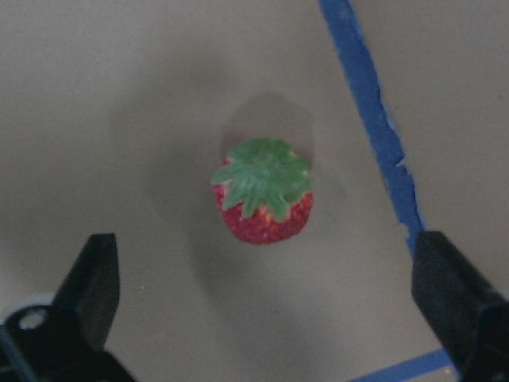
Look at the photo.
How far is the fingertip position from the strawberry near column 261, row 183? 2.6 centimetres
